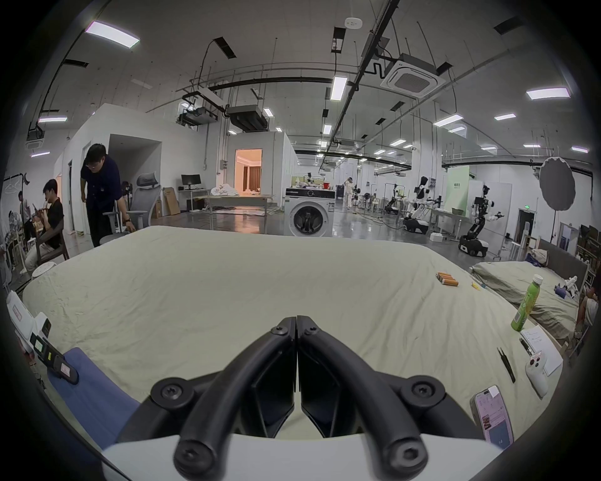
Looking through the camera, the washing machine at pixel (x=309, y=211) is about 2.14m away.
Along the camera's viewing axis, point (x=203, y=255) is 0.67m out.
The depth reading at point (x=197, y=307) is 0.37m.
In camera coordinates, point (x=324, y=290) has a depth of 0.49m.
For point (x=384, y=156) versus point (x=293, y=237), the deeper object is point (x=384, y=156).
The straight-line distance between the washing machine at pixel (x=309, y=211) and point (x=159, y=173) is 4.95m.
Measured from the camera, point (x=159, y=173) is 3.94m away.
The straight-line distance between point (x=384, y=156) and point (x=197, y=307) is 8.95m.
